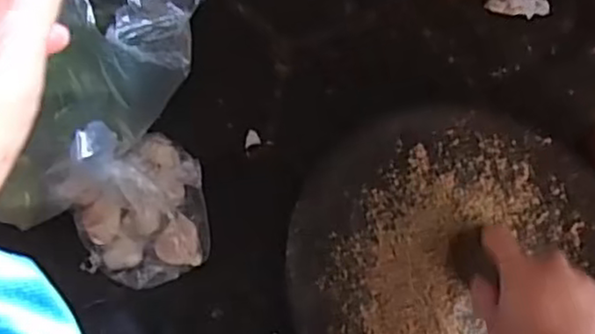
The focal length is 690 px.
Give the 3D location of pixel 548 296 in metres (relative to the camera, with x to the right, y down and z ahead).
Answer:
(0.174, 0.089, 0.483)

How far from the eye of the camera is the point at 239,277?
2.082 ft

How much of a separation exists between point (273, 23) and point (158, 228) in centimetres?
25.6

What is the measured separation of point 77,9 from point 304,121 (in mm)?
274

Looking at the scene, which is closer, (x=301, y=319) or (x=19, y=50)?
(x=19, y=50)

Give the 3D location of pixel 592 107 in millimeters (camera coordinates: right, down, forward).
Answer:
(303, -61, 707)

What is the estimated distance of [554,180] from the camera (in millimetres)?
629

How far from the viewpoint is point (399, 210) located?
615 millimetres

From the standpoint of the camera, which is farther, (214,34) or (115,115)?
(214,34)

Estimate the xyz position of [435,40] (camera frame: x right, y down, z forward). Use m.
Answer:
(0.144, -0.132, 0.719)

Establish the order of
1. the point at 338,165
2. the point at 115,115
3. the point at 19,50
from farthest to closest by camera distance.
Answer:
the point at 338,165 → the point at 115,115 → the point at 19,50

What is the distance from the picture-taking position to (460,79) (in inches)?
27.97

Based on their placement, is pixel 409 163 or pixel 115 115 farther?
pixel 409 163

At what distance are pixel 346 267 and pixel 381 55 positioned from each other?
9.35 inches

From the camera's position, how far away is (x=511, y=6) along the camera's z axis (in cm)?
72.7

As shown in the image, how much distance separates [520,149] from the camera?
2.079 ft

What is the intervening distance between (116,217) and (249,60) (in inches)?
8.14

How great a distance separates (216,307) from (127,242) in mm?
97

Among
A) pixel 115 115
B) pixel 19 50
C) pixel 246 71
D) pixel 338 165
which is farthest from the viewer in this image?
pixel 246 71

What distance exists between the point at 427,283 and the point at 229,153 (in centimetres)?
22.1

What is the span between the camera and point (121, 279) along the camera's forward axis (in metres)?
0.62

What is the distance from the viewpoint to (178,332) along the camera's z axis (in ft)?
1.98

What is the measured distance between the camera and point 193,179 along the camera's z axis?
642 millimetres
